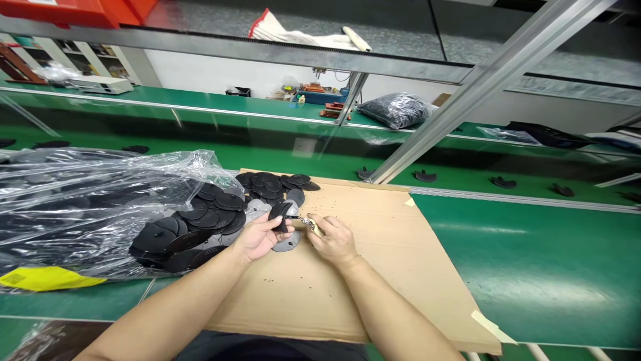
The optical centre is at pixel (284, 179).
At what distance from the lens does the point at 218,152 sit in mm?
2872

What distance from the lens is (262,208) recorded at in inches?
15.74

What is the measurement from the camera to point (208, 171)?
0.40 meters

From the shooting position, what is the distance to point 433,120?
1.054ft

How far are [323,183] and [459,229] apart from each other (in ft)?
1.33

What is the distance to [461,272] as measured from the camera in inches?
13.86

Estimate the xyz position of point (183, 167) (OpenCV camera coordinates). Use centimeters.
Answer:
(-20.1, -3.2, 31.2)

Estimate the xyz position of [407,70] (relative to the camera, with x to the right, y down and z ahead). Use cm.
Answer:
(20.6, -24.2, 26.4)

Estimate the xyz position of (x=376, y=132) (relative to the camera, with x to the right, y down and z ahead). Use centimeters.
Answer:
(60.1, -41.0, 102.3)

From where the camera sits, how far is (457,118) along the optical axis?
0.977 ft

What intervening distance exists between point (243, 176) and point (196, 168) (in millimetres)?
171

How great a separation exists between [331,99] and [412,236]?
136.4cm

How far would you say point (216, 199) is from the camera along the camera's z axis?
366 millimetres

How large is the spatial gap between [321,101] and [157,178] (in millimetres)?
1408

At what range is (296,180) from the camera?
1.610 feet

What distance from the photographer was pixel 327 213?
1.412ft
